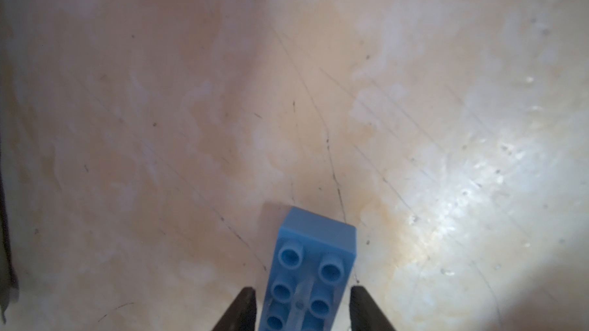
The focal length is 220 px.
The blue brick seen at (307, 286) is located 0.4in from the end effector's fingertips.
